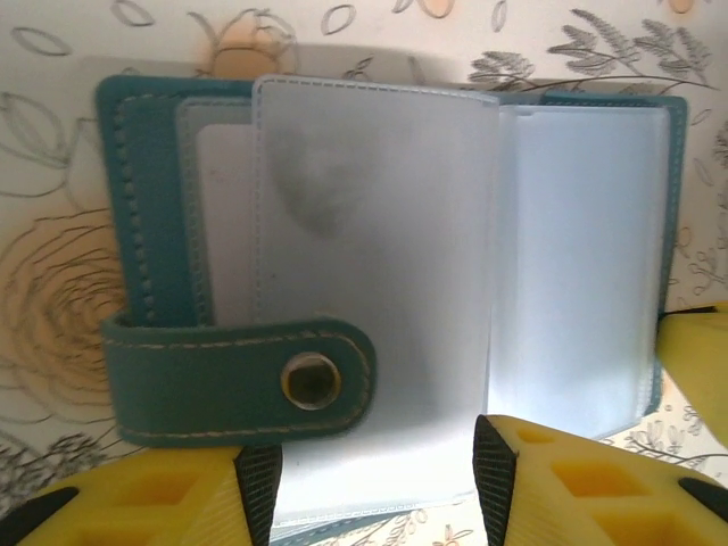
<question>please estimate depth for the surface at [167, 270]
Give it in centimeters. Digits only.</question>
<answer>8</answer>
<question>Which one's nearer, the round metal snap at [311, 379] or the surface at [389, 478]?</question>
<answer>round metal snap at [311, 379]</answer>
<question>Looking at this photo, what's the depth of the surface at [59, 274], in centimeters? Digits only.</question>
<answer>8</answer>
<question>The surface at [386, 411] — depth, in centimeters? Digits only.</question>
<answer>9</answer>
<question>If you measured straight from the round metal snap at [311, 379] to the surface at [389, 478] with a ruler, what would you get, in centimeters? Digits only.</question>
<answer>4</answer>
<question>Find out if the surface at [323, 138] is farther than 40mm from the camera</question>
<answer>Yes</answer>
